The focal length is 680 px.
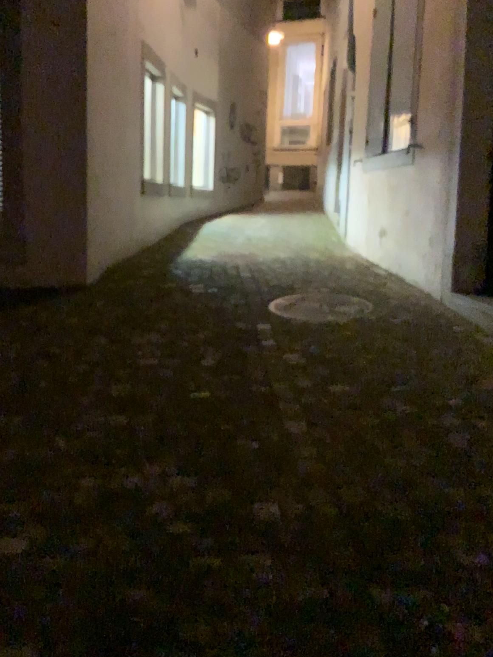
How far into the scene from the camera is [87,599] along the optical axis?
1742mm

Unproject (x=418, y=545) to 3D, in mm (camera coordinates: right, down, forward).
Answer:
(494, 622, 2004)

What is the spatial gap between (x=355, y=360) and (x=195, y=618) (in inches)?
80.3

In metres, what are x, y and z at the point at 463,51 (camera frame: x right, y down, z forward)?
(1.40, -1.79, 4.40)

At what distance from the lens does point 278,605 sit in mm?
1758

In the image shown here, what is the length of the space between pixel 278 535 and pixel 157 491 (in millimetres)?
458

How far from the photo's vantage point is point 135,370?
3.41 m

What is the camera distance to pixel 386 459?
2.51 m

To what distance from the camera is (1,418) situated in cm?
283

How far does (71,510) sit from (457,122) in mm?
3590

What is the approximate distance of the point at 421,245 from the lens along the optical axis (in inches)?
197

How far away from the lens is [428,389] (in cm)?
316

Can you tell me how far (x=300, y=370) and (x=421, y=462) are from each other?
1020 millimetres

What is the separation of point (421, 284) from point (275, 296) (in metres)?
1.09

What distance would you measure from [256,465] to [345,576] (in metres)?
0.66

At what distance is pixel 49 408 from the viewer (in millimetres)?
2940

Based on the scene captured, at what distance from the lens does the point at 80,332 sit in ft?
13.2

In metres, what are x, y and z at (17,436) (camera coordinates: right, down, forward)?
(-0.89, 0.42, 2.65)
